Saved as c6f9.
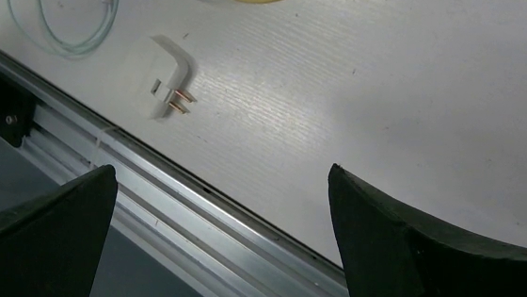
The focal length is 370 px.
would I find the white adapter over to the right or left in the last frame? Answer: Left
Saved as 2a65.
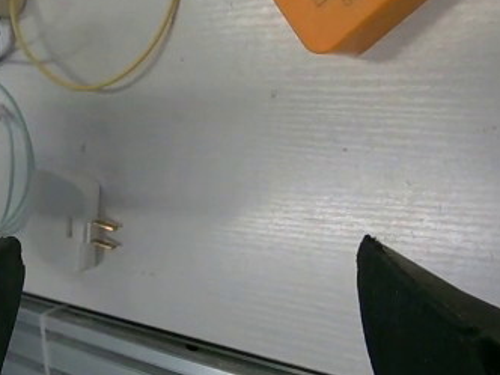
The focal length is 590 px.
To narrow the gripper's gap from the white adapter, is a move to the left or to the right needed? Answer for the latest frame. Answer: Left
